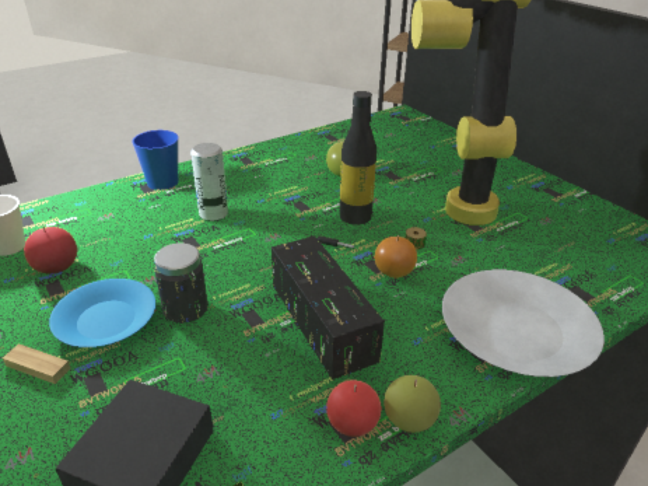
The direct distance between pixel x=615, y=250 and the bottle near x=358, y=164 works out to eighteen inches.
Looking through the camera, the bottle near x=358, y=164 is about thirty-seven inches away.
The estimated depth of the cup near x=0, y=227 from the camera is thirty-four inches.
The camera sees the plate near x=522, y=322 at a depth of thirty-one inches.
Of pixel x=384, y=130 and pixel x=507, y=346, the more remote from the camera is pixel x=384, y=130.
